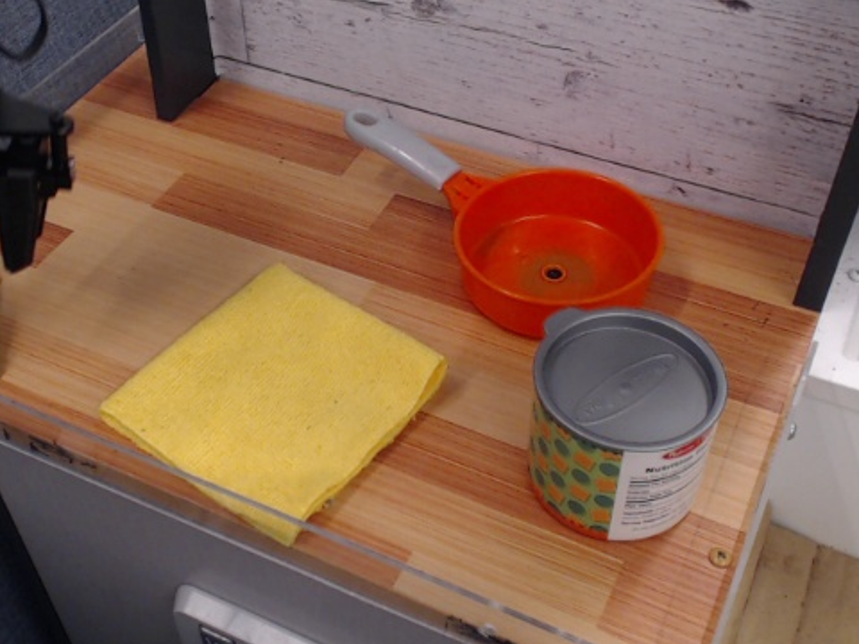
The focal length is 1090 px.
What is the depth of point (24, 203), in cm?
41.6
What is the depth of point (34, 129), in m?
0.40
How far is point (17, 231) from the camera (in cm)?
42.5
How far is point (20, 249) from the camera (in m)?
0.43
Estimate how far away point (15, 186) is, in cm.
41.0
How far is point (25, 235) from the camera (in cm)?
42.6
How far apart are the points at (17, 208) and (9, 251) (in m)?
0.02
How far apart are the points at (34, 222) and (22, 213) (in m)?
0.007
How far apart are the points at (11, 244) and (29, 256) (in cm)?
1.0
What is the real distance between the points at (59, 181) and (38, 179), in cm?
0.8
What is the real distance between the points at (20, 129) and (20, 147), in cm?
1.2
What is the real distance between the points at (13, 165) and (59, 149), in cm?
1.8
